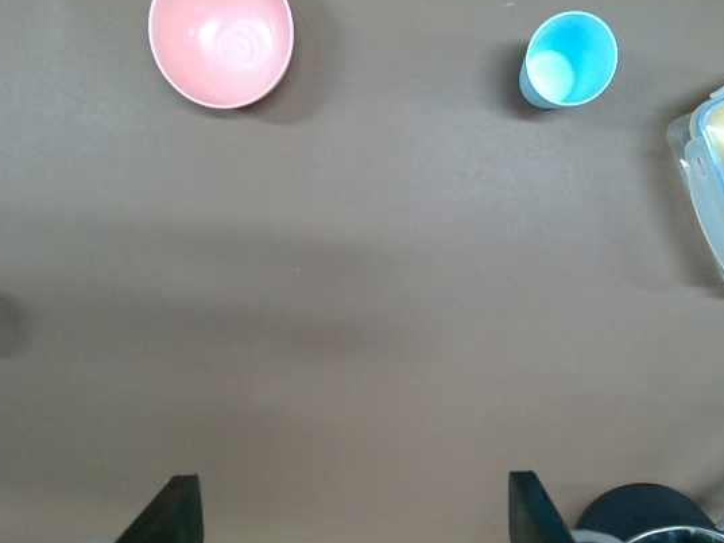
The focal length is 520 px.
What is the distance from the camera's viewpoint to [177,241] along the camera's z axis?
0.574 meters

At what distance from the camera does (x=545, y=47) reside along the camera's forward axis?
19.49 inches

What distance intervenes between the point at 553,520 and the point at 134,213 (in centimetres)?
55.5

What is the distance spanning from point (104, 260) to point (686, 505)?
2.267 feet

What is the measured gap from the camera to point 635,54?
1.637 feet

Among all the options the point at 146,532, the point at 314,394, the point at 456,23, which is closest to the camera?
the point at 146,532

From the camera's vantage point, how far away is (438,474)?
0.590 metres

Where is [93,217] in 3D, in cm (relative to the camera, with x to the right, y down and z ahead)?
(-28.9, -5.8, 57.9)

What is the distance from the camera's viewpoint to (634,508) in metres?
0.530

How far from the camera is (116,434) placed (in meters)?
0.620

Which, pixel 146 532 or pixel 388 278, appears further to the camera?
pixel 388 278

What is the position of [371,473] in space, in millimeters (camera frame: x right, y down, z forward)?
(11, 235, 598)

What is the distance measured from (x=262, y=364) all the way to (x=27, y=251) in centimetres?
28.6

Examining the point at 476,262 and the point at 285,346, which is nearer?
the point at 476,262

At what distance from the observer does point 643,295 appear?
0.535 meters

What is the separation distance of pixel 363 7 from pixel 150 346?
1.400 feet

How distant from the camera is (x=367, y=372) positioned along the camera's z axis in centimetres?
57.8

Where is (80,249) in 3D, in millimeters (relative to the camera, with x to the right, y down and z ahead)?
(-308, -23, 587)

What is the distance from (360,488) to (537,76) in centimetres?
48.8

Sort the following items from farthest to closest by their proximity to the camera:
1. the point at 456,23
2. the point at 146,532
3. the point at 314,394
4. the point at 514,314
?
the point at 314,394, the point at 514,314, the point at 456,23, the point at 146,532

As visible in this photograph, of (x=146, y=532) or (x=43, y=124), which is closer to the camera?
(x=146, y=532)

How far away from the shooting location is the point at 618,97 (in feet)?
1.663

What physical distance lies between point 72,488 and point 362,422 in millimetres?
366
